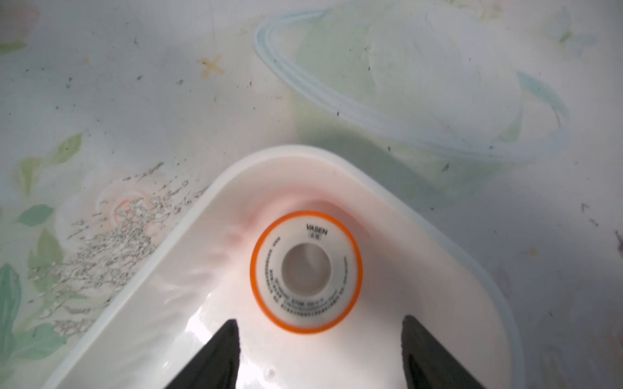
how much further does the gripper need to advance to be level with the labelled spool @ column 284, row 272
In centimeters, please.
I'd say 4.3 centimeters.
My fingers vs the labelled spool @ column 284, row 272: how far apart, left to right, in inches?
Roughly 0.8 inches left.
